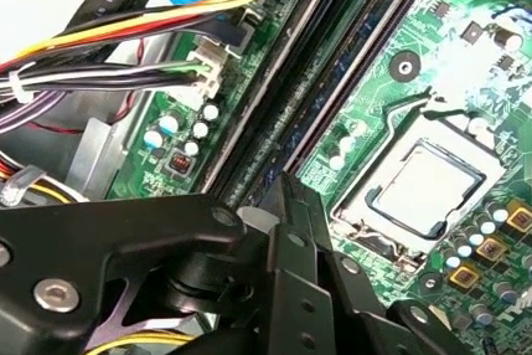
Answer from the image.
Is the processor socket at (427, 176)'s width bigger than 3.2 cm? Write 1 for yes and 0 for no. 1
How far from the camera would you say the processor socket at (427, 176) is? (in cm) 21
